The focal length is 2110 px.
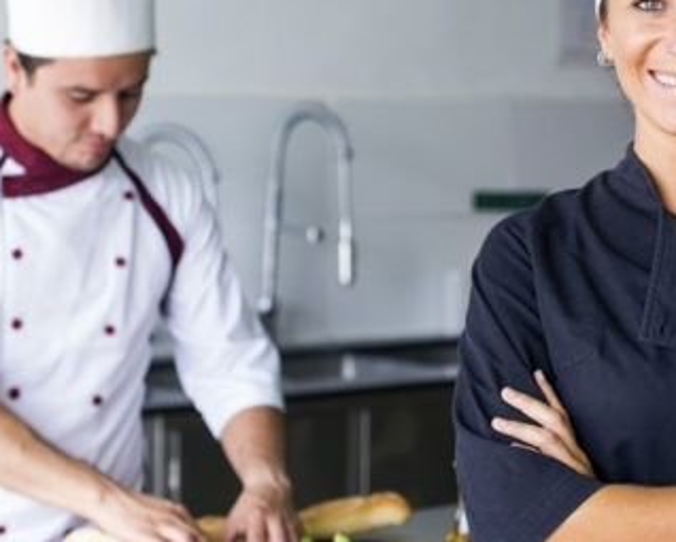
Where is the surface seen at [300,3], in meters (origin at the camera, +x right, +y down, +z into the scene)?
(-0.08, -0.60, 4.71)

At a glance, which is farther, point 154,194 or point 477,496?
point 154,194

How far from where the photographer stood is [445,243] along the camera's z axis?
5013 mm

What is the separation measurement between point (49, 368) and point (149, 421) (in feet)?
3.64

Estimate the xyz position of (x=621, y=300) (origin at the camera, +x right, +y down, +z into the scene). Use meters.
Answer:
(0.23, 0.02, 1.73)

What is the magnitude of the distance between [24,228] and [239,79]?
188 cm

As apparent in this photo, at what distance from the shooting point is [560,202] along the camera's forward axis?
1.82 m

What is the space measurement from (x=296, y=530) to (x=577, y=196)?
0.90m

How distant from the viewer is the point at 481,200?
486 centimetres

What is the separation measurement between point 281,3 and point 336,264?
1.99ft

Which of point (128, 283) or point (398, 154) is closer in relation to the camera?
point (128, 283)

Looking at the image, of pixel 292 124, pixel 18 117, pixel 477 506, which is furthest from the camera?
pixel 292 124

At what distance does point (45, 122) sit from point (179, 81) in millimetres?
1781

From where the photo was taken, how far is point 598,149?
17.4ft

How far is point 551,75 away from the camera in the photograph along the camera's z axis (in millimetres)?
5209

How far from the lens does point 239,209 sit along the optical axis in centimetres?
461

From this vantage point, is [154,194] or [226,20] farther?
[226,20]

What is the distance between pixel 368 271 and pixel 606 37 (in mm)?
3096

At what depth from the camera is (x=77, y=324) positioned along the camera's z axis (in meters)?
2.82

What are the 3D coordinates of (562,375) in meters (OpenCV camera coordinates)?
(0.18, 0.09, 1.73)

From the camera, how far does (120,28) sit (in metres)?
2.80

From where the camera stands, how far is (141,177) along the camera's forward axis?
2898mm

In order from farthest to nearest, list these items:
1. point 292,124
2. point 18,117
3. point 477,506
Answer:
point 292,124 → point 18,117 → point 477,506
